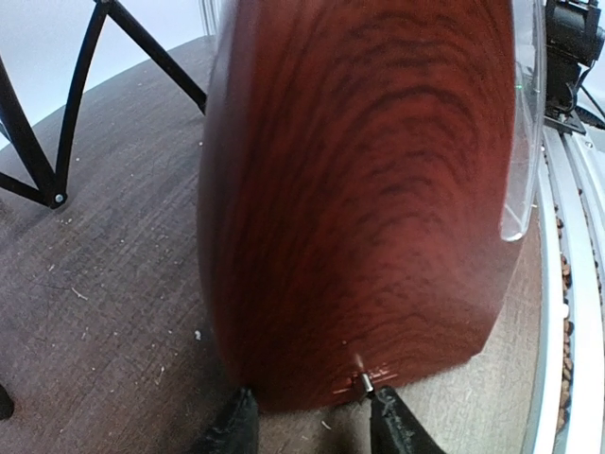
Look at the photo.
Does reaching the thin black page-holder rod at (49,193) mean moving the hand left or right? left
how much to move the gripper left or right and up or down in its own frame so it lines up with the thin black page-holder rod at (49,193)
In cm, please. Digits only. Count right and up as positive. (-20.8, 3.9)
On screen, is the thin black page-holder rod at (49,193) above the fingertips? yes
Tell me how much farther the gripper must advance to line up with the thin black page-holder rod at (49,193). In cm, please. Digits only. 12.3
